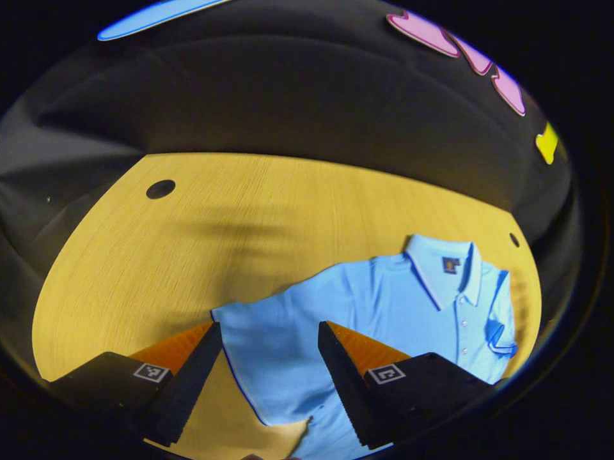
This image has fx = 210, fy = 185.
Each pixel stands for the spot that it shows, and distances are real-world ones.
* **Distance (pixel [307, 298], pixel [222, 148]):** 306 mm
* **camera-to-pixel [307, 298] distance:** 197 mm
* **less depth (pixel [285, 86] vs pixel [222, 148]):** pixel [285, 86]
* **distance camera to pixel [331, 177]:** 329 mm
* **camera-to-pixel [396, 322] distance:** 187 mm
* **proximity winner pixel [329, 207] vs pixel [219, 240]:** pixel [219, 240]
